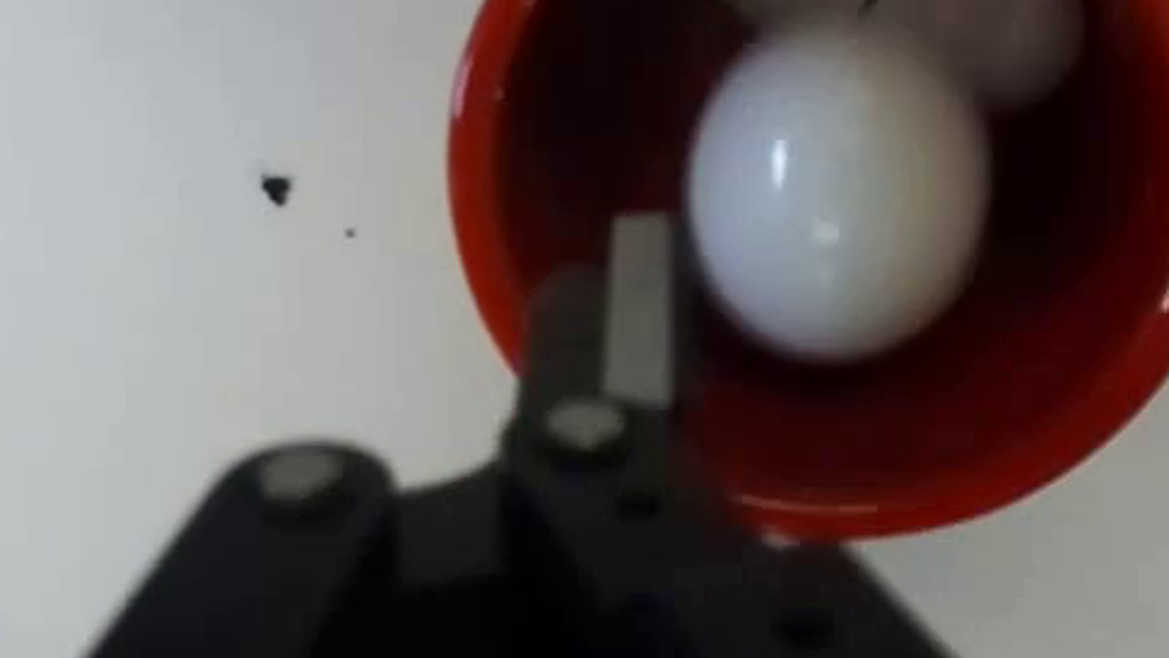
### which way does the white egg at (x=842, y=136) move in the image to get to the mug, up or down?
down

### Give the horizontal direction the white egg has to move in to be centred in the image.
left

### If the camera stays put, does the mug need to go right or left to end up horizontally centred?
left

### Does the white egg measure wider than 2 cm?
yes

